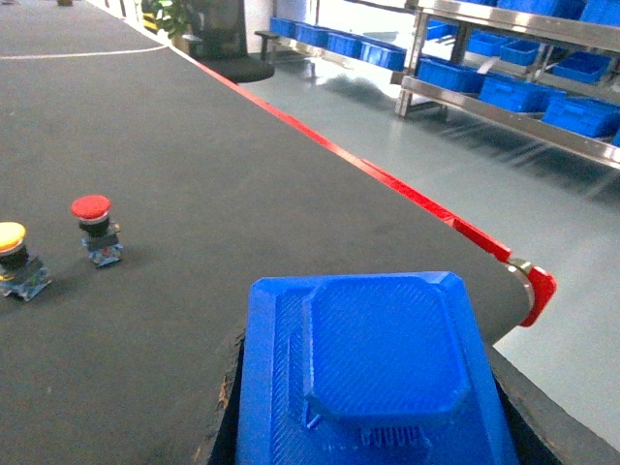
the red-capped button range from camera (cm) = 42
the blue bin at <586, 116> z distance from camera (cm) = 232
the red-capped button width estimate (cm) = 4
